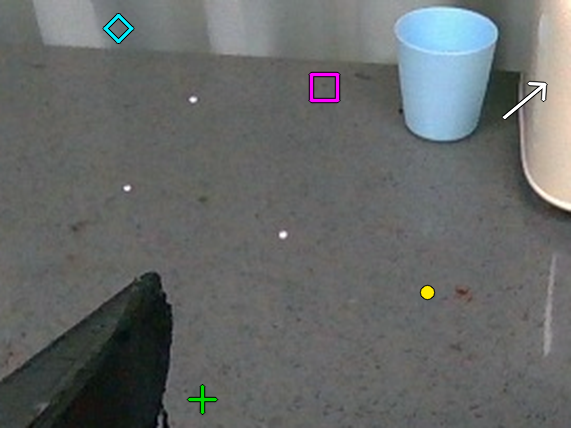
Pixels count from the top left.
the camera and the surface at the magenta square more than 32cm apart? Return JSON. {"answer": true}
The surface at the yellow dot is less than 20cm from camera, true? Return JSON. {"answer": false}
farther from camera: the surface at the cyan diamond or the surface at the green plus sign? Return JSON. {"answer": "surface at the cyan diamond"}
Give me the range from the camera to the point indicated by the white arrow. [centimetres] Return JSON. {"answer_cm": 49.7}
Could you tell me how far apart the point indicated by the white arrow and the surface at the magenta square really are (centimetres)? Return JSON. {"answer_cm": 24.6}
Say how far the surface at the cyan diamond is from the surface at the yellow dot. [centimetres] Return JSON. {"answer_cm": 41.5}
